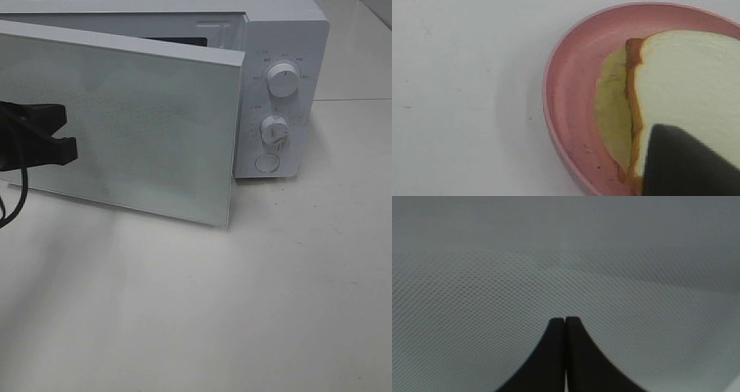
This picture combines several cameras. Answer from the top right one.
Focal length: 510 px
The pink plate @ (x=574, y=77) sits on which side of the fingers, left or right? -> Right
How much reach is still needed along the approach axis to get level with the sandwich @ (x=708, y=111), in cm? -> ~20.1 centimeters
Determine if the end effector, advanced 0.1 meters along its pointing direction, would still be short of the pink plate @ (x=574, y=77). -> Yes
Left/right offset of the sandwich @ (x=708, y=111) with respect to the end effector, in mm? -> Right by 146 millimeters
